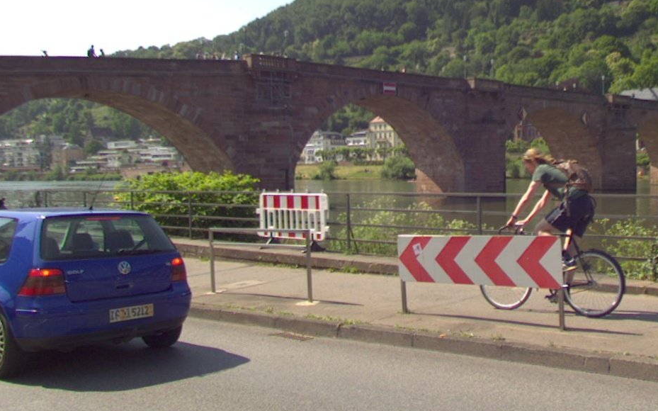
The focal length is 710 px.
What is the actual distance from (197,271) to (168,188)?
541 inches

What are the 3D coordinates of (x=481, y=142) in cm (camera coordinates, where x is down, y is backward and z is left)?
(-673, -7567, -1664)

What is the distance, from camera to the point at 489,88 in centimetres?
7686

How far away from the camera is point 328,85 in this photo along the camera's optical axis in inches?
2586

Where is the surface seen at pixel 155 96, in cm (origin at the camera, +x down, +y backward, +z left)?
(-815, -5617, 1323)

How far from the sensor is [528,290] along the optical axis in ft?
22.2

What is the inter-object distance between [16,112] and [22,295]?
160ft

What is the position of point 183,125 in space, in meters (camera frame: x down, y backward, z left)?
(-6.27, -58.09, 11.44)

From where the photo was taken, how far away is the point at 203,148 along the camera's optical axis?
6063 cm

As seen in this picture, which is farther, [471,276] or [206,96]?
[206,96]

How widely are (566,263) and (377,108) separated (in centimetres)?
6925

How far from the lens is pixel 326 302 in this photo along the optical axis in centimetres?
930

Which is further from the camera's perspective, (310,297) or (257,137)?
(257,137)

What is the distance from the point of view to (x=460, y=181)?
253ft

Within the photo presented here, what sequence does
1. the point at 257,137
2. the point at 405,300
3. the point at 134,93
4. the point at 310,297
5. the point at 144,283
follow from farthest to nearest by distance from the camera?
the point at 257,137
the point at 134,93
the point at 310,297
the point at 405,300
the point at 144,283

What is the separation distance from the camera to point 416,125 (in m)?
76.1

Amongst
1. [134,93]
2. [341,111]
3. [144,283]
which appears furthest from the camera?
[341,111]

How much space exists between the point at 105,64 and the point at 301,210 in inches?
1764

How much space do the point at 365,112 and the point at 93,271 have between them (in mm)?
72595

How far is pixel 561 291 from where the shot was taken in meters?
6.57

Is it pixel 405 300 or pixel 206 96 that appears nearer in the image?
pixel 405 300

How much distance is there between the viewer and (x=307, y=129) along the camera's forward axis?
64.5m

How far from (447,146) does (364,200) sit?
65.6 meters
